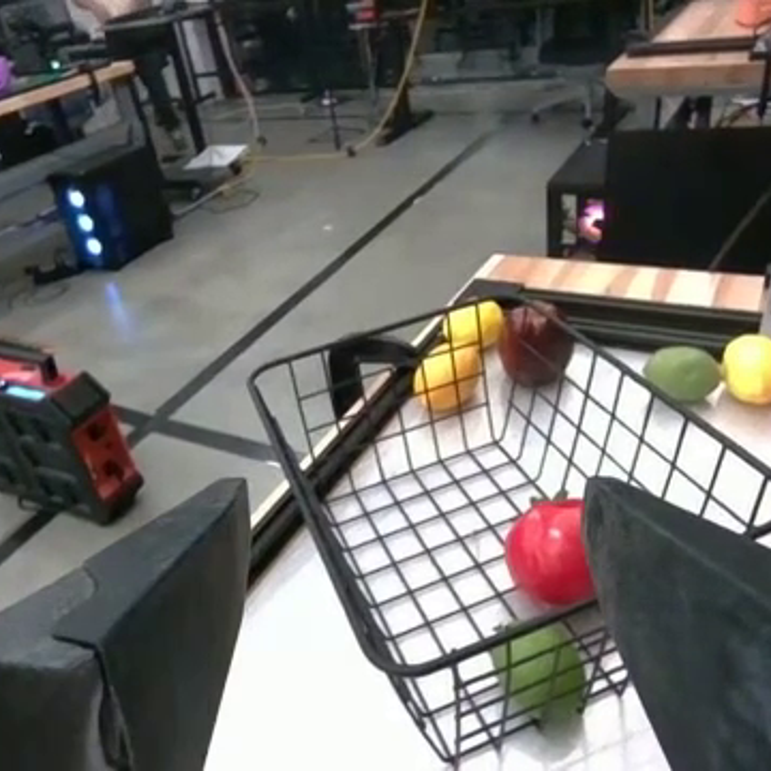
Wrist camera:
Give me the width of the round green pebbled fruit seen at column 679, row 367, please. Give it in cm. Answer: I'd put it at 5.5 centimetres.
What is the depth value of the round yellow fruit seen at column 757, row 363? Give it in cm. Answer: 55.6 centimetres from the camera.
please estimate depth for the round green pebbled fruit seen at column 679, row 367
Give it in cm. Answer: I'd say 57.7 centimetres.
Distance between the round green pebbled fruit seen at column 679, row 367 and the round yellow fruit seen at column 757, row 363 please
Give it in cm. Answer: I'd say 5.7 centimetres.
